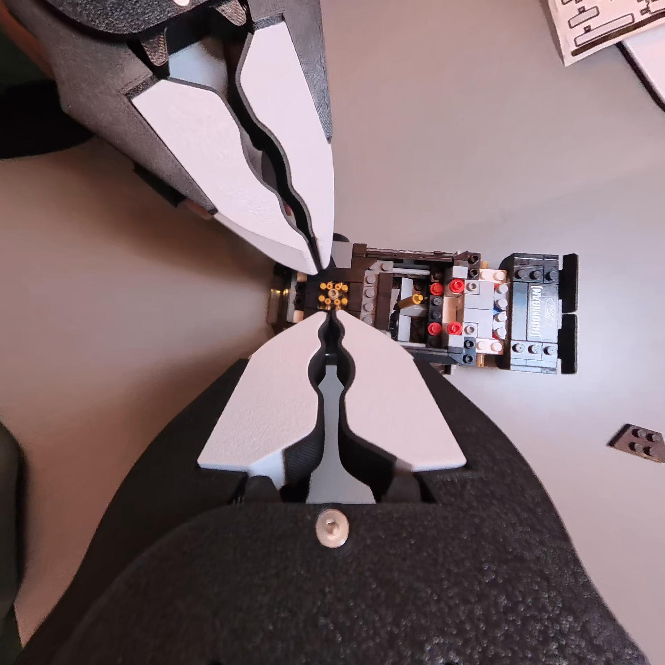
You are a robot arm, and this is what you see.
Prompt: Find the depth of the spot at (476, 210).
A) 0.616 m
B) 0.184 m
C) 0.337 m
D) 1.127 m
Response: B

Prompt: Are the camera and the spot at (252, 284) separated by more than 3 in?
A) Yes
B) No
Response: A

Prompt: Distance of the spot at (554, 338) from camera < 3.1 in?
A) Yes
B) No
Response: B

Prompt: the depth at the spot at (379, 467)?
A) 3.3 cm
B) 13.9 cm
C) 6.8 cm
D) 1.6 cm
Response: C

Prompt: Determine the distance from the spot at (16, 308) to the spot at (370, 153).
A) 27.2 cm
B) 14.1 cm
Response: A

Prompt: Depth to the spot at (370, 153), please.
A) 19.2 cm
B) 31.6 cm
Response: A

